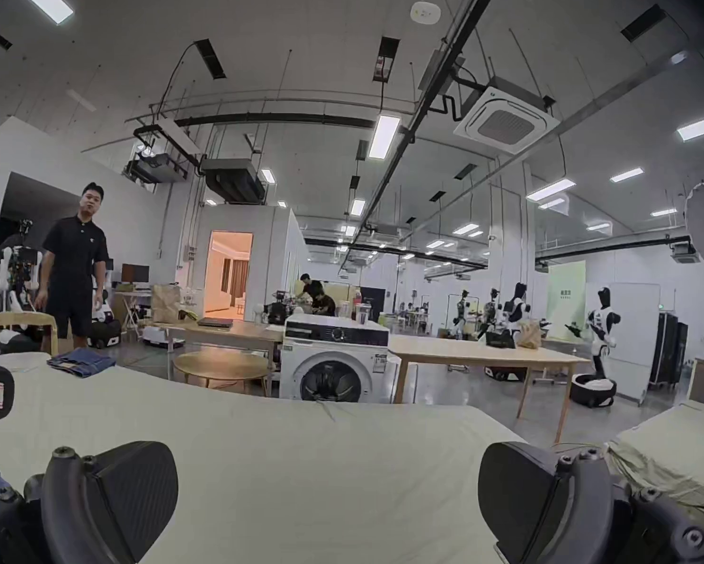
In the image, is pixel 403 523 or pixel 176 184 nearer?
pixel 403 523

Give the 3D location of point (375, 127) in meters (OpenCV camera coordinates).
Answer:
(0.368, -2.214, 3.498)

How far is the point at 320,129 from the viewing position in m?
6.169

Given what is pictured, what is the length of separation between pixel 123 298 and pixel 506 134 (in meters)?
6.205

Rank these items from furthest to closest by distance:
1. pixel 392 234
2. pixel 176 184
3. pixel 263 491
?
1. pixel 392 234
2. pixel 176 184
3. pixel 263 491

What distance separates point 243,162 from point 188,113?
189.3cm

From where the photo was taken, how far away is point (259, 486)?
430 millimetres

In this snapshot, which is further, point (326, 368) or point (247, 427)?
point (326, 368)

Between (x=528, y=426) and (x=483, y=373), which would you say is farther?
(x=483, y=373)

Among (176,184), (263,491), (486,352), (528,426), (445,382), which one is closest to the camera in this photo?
(263,491)

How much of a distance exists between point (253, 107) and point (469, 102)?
423.5cm

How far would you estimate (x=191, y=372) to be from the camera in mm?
1421

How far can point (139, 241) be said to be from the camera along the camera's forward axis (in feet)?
15.310

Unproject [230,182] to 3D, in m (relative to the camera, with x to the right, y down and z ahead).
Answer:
(-2.485, -2.152, 5.054)

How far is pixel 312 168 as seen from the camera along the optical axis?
317.37 inches

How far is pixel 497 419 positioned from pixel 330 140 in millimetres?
7058

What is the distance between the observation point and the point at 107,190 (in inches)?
138.83

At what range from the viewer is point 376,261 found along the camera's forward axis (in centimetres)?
842.9

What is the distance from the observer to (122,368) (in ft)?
2.881

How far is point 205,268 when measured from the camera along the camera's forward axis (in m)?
6.041

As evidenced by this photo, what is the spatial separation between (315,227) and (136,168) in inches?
223.90

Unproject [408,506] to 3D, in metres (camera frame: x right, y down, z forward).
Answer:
(0.131, 0.459, 0.422)

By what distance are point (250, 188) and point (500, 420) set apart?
604.0 cm
